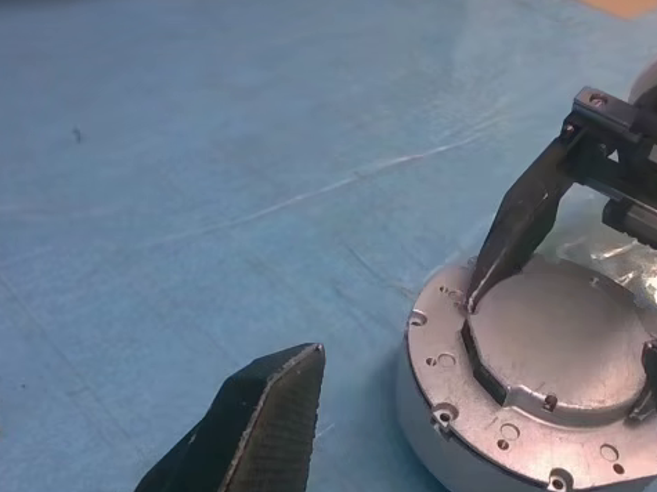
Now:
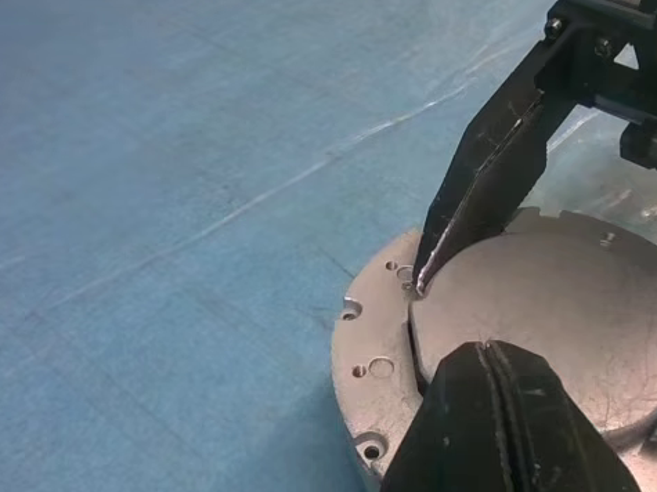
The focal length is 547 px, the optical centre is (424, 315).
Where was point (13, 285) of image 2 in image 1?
[106, 227]
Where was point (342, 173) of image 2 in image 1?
[365, 189]
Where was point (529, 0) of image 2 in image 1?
[533, 80]
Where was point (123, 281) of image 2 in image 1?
[191, 238]
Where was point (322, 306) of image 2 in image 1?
[340, 280]
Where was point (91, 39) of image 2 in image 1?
[177, 51]
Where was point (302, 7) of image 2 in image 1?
[350, 54]
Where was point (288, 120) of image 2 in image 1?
[328, 142]
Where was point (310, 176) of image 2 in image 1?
[341, 187]
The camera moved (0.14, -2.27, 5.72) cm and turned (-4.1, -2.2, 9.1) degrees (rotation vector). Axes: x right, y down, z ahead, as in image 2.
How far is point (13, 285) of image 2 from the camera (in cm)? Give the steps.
Same point in image 1: (106, 227)
Lens distortion: too large to triangulate
Estimated depth ~ 17.4 cm
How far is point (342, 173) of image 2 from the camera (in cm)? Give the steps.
Same point in image 1: (365, 189)
Lens distortion: small
Without the rotation = (365, 189) rotated by (4.1, 2.2, -9.1) degrees = (363, 157)
Disparity in x = 363 - 342 = 21 px
Pixels from centre = 363 - 424 = -61 px
Depth = (focal length * move right - pixels from centre * move ahead) / disparity = (547 * 0.14 - (-61) * 5.72) / 21 = (76.58 - (-348.92)) / 21 = 425.5 / 21 = 20.3 cm
